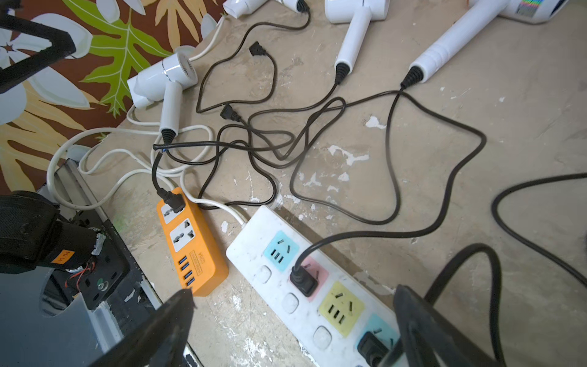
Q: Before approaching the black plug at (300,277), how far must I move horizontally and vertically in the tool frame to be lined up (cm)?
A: Right 0.7 centimeters, then down 8.7 centimeters
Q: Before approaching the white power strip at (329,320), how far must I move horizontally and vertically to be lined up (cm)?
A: Right 3.5 centimeters, then down 11.4 centimeters
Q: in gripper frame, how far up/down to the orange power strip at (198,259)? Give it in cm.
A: Down 11.5 centimeters
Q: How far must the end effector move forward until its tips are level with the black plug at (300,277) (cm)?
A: 8.7 centimeters
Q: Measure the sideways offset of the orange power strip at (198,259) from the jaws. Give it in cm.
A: Left 12.3 centimeters
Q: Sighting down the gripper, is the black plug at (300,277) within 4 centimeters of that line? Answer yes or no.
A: No
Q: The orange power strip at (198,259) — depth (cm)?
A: 26.9 centimeters
